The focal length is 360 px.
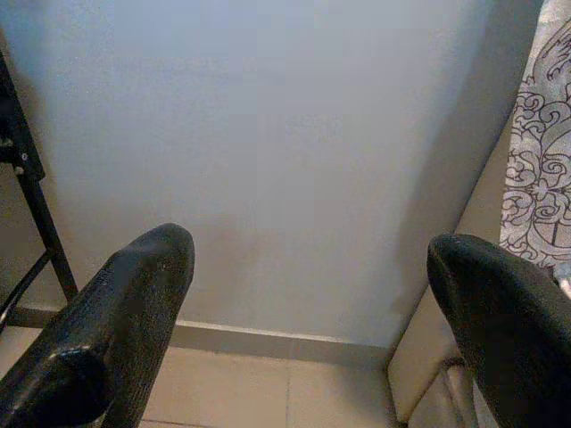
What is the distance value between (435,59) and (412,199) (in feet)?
0.755

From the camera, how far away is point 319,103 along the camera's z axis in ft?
1.746

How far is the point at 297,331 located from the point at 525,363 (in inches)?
32.76

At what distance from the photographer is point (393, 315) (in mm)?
813

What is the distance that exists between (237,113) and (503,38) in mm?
371

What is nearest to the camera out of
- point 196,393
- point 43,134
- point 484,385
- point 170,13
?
point 484,385

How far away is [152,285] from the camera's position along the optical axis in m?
0.073

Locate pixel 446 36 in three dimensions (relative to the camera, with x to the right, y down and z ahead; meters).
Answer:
(0.212, -0.231, 0.472)

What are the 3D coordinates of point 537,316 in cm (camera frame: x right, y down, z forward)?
(4.4, 1.8, 6.3)

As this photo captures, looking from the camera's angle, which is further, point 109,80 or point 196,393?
point 196,393

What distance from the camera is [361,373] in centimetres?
86.9

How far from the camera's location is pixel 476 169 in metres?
0.580

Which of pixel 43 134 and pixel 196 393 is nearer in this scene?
pixel 43 134

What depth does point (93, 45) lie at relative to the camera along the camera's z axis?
0.494 m

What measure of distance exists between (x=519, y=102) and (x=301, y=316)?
0.608m

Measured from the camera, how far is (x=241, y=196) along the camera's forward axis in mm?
635

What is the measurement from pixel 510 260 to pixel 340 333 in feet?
2.726

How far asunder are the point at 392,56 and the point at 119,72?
38.2 cm

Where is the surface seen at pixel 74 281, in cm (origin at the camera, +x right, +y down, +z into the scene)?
(-42.1, 13.7, 72.8)

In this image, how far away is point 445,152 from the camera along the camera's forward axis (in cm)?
56.9

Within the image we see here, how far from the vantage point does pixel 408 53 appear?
1.599ft

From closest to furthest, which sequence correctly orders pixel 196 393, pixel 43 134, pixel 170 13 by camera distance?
pixel 170 13 < pixel 43 134 < pixel 196 393

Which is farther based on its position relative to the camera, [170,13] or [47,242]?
[47,242]
